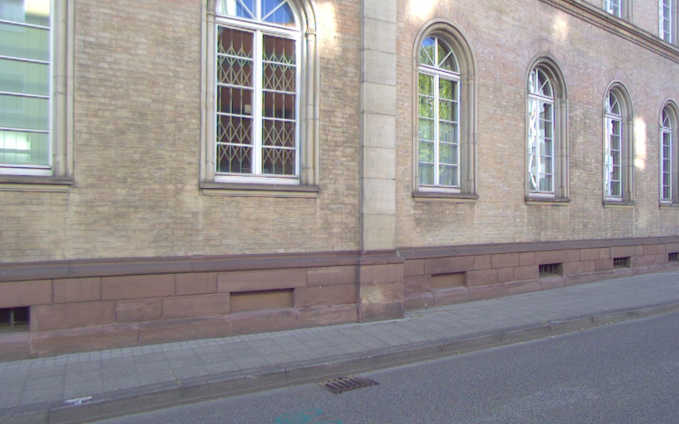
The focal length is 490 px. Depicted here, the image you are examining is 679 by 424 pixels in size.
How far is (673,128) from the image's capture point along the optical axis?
44.9 ft

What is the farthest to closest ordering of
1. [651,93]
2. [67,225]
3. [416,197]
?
[651,93] → [416,197] → [67,225]

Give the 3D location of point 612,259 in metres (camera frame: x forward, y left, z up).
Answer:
(11.88, -6.78, -1.13)

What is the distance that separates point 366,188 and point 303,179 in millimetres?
897

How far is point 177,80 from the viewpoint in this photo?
5870 millimetres

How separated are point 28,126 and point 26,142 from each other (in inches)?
9.9

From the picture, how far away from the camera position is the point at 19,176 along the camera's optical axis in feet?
17.2

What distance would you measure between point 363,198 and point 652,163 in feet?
33.0

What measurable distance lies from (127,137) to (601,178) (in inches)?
421

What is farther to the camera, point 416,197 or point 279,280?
point 416,197

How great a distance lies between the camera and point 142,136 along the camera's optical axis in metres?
5.75

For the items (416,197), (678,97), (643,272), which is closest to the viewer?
(416,197)

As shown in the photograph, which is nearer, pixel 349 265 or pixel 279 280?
pixel 279 280

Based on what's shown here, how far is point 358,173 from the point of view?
6882 millimetres

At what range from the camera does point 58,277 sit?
5350 millimetres

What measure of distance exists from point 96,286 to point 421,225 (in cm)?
471

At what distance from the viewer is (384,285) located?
706 cm

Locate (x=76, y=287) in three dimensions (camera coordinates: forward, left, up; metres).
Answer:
(5.32, 2.75, -0.76)

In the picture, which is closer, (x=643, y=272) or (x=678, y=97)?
(x=643, y=272)

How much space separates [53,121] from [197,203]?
1691mm

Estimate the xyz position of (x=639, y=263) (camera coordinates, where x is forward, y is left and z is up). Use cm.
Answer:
(1207, -757, -125)

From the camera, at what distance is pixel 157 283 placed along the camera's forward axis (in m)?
5.72

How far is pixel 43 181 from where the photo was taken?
5332mm
